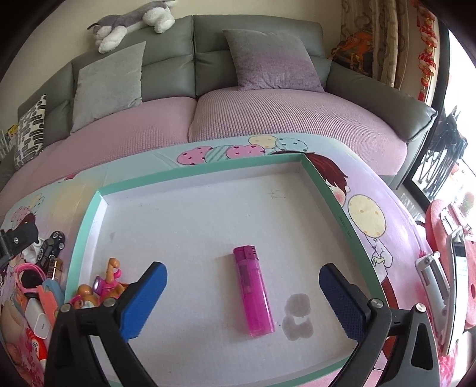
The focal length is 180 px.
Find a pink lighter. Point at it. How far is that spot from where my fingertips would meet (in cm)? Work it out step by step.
Where the fingertips would meet: pixel (242, 260), depth ≈ 12.9 cm
Pink lighter: pixel (253, 292), depth ≈ 13.9 cm
Forward = object depth - fingertip depth = 13.9 - 12.9 = 1.0 cm
Right of the fingertips ≈ 0.9 cm
Down from the fingertips ≈ 3.0 cm
Total distance = √(forward² + right² + down²) = √(1.0² + 0.9² + 3.0²) = 3.3 cm
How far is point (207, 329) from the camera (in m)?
0.13
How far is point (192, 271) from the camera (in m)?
0.16
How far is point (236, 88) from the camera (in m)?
0.66
